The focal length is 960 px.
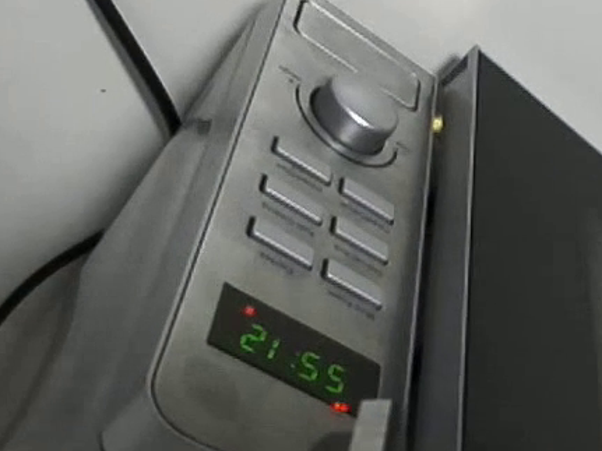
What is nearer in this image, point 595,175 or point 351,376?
point 351,376

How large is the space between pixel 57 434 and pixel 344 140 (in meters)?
0.142

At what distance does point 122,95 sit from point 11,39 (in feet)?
0.170

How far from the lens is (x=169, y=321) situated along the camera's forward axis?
0.261m

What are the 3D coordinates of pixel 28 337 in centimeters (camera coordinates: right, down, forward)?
(-15.0, 6.5, 57.1)

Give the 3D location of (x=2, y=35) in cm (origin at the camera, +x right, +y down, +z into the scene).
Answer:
(-13.2, -8.5, 47.7)

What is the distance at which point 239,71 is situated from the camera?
1.265 feet

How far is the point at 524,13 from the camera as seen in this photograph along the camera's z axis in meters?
0.424

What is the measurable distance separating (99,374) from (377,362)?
0.081 metres

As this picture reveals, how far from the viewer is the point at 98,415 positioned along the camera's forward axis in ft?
0.864

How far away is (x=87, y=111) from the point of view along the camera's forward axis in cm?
49.6

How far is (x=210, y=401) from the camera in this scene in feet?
0.825

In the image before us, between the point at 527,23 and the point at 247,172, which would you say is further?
the point at 527,23

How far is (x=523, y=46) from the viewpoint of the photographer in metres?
0.434

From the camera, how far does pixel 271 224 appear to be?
309mm

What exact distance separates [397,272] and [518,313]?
0.044m

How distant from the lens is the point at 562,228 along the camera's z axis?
1.231 ft

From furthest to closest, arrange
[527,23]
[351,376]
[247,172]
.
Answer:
[527,23], [247,172], [351,376]

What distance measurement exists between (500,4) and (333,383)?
0.218m

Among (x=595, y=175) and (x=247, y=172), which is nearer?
(x=247, y=172)

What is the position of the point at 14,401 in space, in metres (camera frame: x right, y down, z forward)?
(-0.149, 0.095, 0.537)

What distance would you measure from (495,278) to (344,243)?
0.053 m

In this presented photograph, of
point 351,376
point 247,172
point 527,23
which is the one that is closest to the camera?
point 351,376
